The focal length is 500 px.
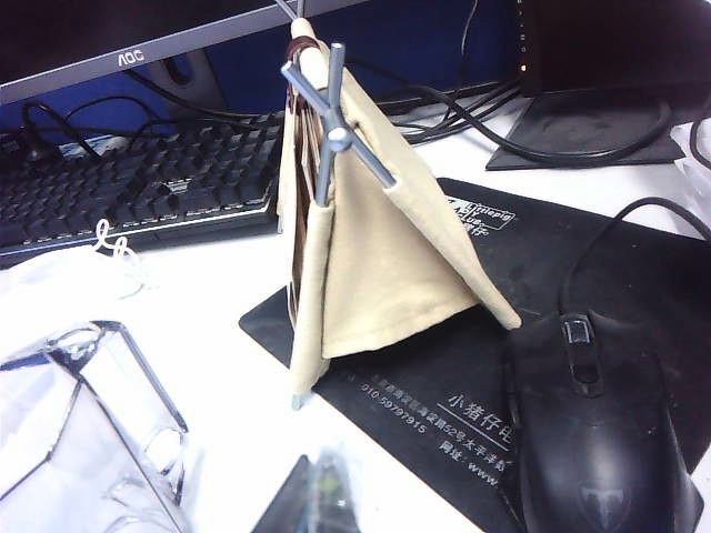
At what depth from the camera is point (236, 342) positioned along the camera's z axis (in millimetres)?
324

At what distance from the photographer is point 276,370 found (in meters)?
0.30

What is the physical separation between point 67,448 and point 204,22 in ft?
1.21

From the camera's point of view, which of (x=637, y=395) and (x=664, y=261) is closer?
(x=637, y=395)

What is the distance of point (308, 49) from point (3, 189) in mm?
474

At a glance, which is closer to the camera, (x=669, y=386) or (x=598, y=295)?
(x=669, y=386)

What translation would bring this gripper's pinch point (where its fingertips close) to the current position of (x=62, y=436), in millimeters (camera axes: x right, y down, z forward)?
(-82, 15, 59)

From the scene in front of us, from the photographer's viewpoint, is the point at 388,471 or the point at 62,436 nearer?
the point at 62,436

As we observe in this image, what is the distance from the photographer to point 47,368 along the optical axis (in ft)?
0.63

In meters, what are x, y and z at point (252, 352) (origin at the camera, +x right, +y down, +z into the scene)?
(-0.068, 0.054, 0.313)

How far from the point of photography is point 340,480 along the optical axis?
23.1 centimetres

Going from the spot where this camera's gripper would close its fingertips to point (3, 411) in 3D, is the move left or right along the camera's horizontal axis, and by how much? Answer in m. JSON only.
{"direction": "left", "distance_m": 0.132}

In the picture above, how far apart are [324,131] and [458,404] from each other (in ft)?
0.48

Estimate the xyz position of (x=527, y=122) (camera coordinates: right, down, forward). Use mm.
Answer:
(146, -126, 450)

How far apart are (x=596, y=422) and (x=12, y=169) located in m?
0.68

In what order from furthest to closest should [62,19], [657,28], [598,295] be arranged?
[62,19] → [657,28] → [598,295]

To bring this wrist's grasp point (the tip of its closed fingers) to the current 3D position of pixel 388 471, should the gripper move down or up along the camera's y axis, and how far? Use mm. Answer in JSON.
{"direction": "down", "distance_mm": 56}

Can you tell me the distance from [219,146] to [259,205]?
105 millimetres

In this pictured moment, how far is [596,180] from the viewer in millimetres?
365

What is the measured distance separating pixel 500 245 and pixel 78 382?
0.825 ft

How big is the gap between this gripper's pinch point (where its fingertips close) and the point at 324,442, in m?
0.16

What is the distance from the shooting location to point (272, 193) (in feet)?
1.32

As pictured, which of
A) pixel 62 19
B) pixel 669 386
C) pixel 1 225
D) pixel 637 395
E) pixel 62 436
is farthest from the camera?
pixel 1 225

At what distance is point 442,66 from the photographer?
21.00 inches

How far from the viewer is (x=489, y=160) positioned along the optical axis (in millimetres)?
429

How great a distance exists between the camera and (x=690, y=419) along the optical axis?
212mm

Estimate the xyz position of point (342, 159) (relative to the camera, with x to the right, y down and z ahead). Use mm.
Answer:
(-7, -41, 197)
